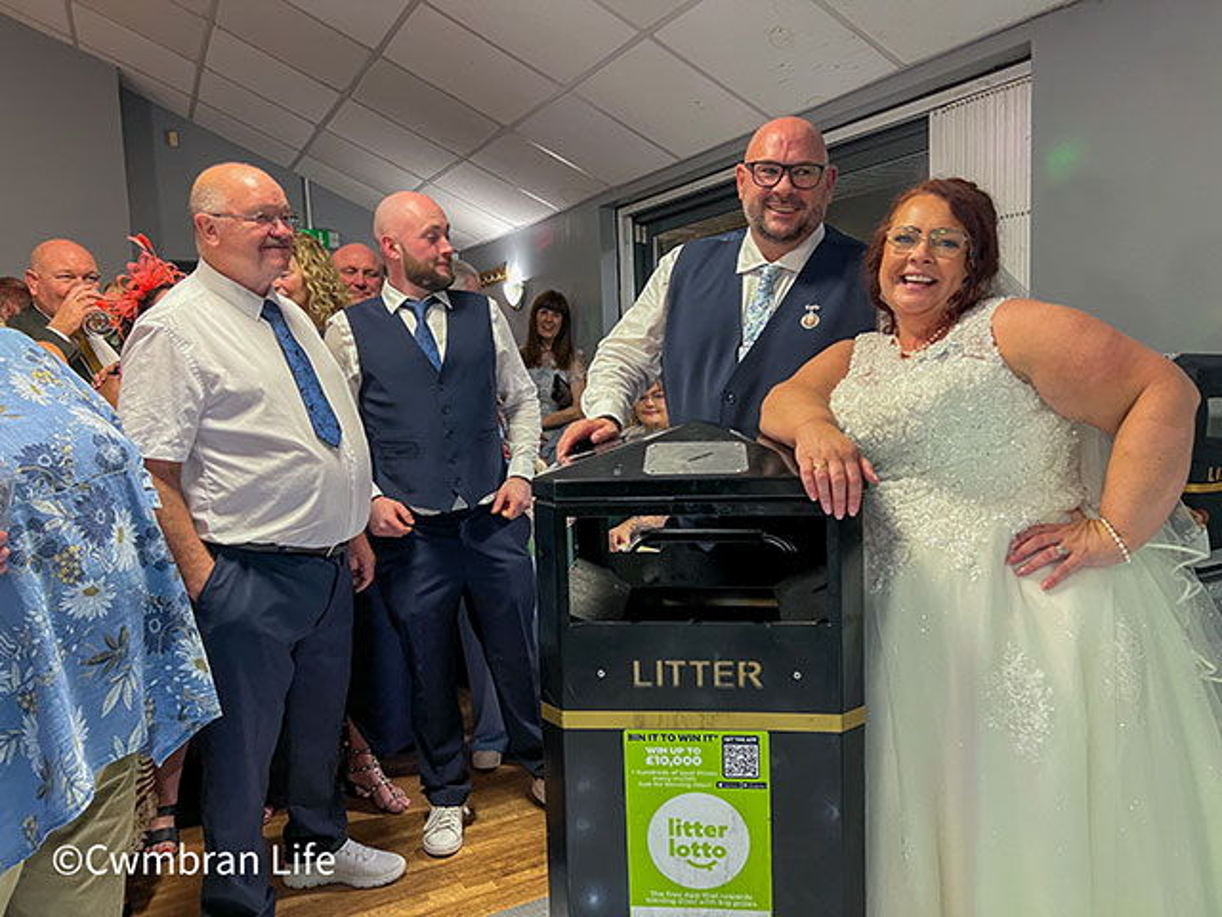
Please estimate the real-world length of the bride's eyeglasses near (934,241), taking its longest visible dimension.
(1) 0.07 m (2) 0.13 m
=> 2
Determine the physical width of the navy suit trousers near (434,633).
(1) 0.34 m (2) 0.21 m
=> 1
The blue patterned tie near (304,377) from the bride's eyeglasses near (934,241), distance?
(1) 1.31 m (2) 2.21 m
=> 1
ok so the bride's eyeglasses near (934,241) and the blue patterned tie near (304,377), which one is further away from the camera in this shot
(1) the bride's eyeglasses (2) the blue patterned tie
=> 2
